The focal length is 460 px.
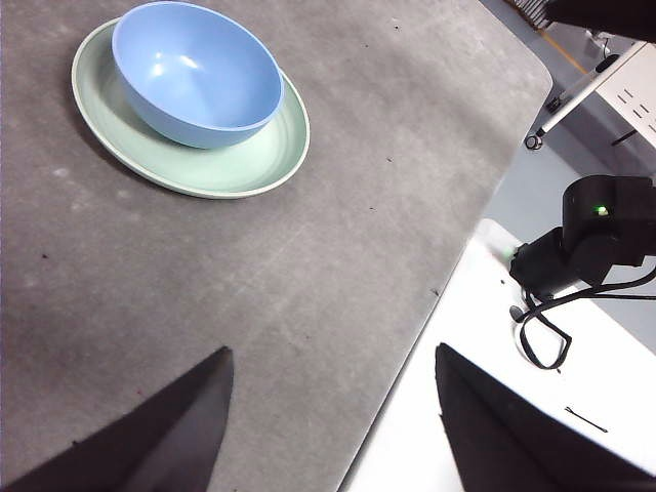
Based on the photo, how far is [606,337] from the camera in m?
0.548

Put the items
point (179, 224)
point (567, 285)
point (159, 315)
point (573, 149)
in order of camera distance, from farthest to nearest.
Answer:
point (573, 149)
point (567, 285)
point (179, 224)
point (159, 315)

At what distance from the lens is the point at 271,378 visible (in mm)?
341

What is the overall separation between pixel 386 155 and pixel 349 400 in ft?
0.914

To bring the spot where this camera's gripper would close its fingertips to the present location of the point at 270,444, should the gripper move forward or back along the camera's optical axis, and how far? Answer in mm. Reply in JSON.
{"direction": "forward", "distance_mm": 196}

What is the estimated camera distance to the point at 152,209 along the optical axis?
0.360m

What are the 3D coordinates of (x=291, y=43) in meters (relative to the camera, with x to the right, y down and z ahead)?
(-0.051, -0.234, 0.539)

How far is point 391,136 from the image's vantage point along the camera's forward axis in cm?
54.4

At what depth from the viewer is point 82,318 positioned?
0.301 meters

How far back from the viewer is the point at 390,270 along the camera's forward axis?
1.460 feet

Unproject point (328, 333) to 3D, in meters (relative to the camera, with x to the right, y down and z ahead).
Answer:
(-0.006, 0.071, 0.381)

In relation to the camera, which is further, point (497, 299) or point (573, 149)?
point (573, 149)

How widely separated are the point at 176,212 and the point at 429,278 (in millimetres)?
247

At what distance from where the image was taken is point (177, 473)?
0.089m

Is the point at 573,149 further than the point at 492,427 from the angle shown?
Yes

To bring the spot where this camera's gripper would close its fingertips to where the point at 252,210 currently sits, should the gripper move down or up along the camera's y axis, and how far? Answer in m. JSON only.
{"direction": "up", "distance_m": 0.061}

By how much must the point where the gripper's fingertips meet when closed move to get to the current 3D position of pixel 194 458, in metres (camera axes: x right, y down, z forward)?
(-0.030, 0.014, -0.027)

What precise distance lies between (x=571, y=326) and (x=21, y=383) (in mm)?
517

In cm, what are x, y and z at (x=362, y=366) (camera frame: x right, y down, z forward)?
(2.2, 9.8, 38.2)

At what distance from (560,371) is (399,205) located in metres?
0.240

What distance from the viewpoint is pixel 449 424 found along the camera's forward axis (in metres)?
0.110

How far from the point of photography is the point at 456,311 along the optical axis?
457 millimetres

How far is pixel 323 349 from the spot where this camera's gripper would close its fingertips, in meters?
0.255

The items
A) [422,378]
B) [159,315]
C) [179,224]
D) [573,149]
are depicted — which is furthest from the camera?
[573,149]

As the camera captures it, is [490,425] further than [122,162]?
No

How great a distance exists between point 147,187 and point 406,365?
260 mm

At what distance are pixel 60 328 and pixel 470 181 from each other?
1.510 feet
